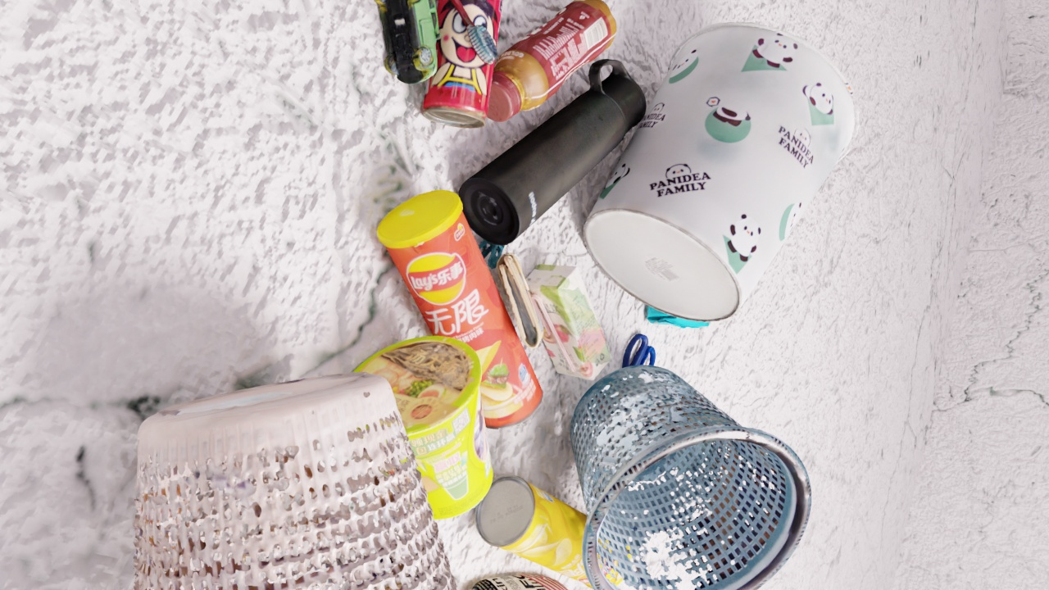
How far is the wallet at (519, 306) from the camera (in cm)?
68.4
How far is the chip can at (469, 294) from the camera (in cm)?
64.8
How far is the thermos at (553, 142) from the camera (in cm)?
72.2
